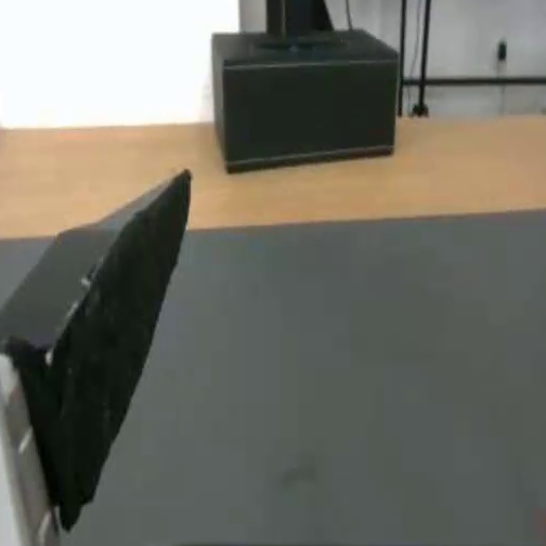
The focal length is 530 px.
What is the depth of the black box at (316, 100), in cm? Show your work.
True size ≈ 20.6 cm
Opposite edges: (215, 103), (396, 98)
Apparent size = sqrt((396 - 215)^2 + (103 - 98)^2) = 181 px
Depth = focal length * true size / apparent size = 530 * 20.6 / 181 = 60.3 cm
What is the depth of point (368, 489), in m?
0.285
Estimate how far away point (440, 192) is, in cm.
57.2
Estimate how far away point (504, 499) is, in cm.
28.3
